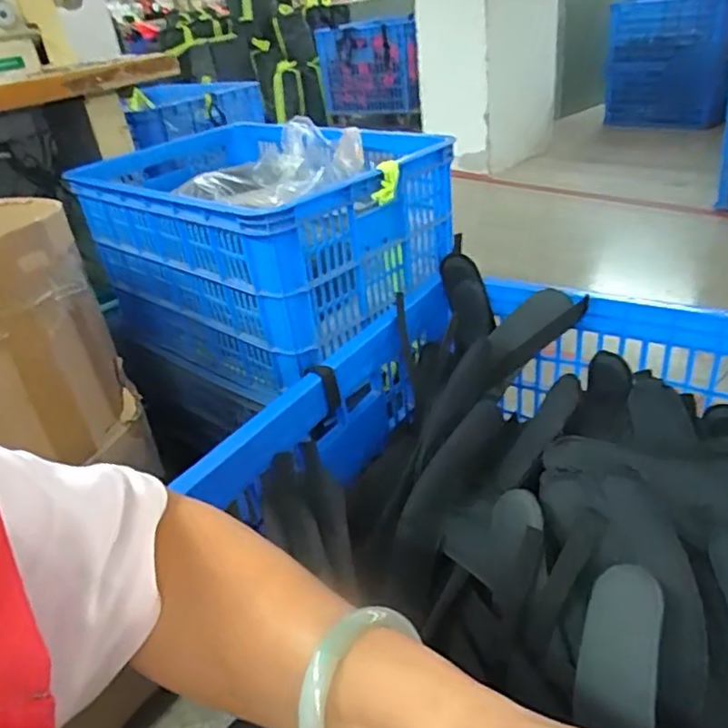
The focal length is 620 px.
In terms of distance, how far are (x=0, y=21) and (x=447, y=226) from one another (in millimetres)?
860

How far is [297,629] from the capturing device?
0.28m

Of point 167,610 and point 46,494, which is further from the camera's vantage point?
point 167,610

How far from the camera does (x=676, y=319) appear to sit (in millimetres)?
805

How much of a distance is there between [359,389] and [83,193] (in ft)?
1.95

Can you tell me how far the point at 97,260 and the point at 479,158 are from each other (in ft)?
6.38

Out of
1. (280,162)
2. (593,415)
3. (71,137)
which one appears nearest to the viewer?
(593,415)

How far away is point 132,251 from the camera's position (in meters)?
1.05

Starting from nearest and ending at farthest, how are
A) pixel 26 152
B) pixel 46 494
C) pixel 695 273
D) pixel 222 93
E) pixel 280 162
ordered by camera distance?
pixel 46 494, pixel 280 162, pixel 26 152, pixel 222 93, pixel 695 273

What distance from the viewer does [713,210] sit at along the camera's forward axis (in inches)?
81.79

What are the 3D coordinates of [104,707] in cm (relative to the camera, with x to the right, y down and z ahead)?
(-36.0, 47.7, 86.4)

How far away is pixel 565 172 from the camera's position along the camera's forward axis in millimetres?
2718

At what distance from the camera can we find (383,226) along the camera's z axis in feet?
2.97

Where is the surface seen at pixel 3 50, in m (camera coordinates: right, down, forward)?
(-0.639, -0.555, 1.100)

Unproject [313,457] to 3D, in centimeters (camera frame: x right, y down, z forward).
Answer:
(-6.0, 11.1, 73.9)

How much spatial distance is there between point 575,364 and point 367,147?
0.51 metres

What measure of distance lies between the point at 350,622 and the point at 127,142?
1.15 metres

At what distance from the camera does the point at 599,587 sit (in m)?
0.63

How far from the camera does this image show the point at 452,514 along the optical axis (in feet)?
2.57

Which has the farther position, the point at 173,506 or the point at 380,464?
the point at 380,464

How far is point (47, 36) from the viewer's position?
1142mm

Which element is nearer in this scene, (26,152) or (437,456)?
(437,456)

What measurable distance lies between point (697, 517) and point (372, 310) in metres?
0.50
